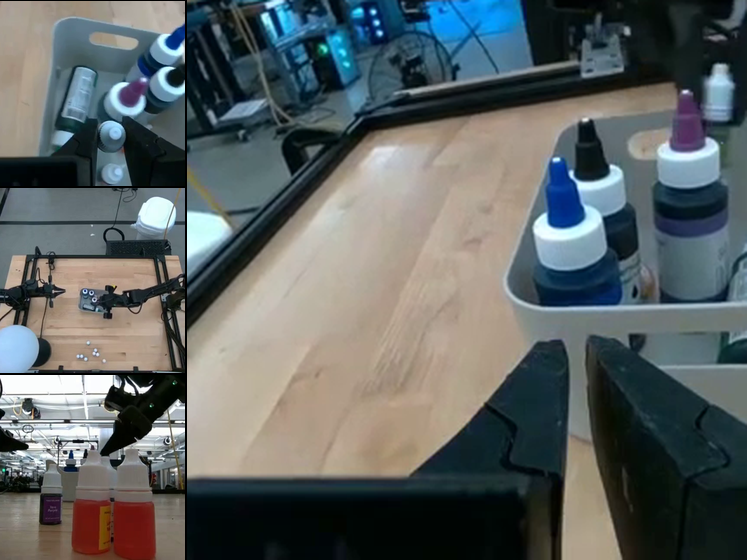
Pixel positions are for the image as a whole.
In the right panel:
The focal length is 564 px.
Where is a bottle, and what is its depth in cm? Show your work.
Position in the image: (718, 90)
Edge pixels: (717, 122), (720, 64)
Size in pixels = sqrt((720 - 717)^2 + (122 - 64)^2) = 58 px
Real size: about 2.7 cm
Distance = focal length * real size / size in pixels = 564 * 2.7 / 58 = 26.3 cm
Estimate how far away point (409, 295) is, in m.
0.380
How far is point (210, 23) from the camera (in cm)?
372.0
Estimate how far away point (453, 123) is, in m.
0.680
